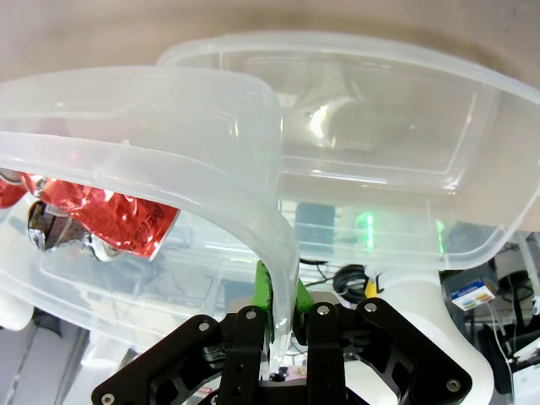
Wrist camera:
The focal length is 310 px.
1. What's the camera depth reading for the surface at (305,135)? Reply in plain English.
The camera is 31.8 centimetres from the surface at (305,135).
2. Could you figure out which of the surface at (51,369) and the surface at (513,199) is farther away? Reply in plain English.
That's the surface at (51,369).
3. What distance is the surface at (303,64) from the camera at? Reply in plain English.
Somewhere near 26.1 centimetres.
4. So how far away from us is the surface at (188,25) in this picture? Reply in plain English.
Around 24.5 centimetres.
